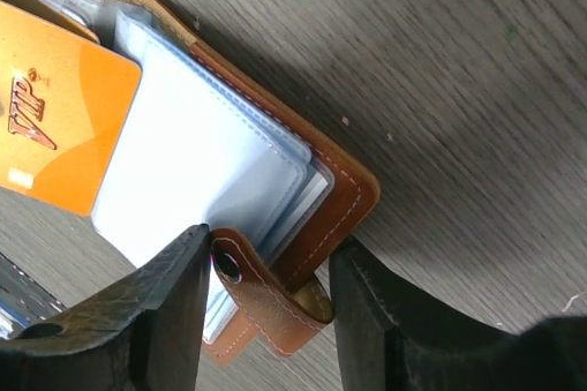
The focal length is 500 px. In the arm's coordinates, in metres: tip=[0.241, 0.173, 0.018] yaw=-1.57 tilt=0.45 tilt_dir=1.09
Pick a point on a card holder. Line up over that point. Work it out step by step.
Card holder: pixel (285, 305)
Going straight down, the gripper lands at: (267, 238)
Error right in the image ≈ 0.015 m
Error up in the image ≈ 0.002 m
Image right, in the arm's axes = (cos(yaw), sin(yaw)) = (cos(-1.57), sin(-1.57)) = (0.001, -1.000)
Image up, in the arm's axes = (-sin(yaw), cos(yaw)) = (1.000, 0.001)
Move = error right * image right + error up * image up = 0.015 * (0.001, -1.000) + 0.002 * (1.000, 0.001) = (0.002, -0.015) m
New position = tip + move = (0.241, 0.173) + (0.002, -0.015) = (0.243, 0.158) m
Distance to move = sqrt(0.002^2 + (-0.015)^2) = 0.015 m
Lined up before moving (within 0.02 m)? 0.015 < 0.02, so yes
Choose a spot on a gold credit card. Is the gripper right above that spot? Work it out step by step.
Gold credit card: pixel (61, 82)
Going straight down, the gripper lands at: (267, 238)
Error right in the image ≈ -0.060 m
Error up in the image ≈ 0.041 m
Image right, in the arm's axes = (cos(yaw), sin(yaw)) = (cos(-1.57), sin(-1.57)) = (0.001, -1.000)
Image up, in the arm's axes = (-sin(yaw), cos(yaw)) = (1.000, 0.001)
Move = error right * image right + error up * image up = -0.060 * (0.001, -1.000) + 0.041 * (1.000, 0.001) = (0.041, 0.060) m
New position = tip + move = (0.241, 0.173) + (0.041, 0.060) = (0.282, 0.233) m
Distance to move = sqrt(0.041^2 + 0.060^2) = 0.073 m
Lined up (within 0.02 m)? 0.073 >= 0.02, so no
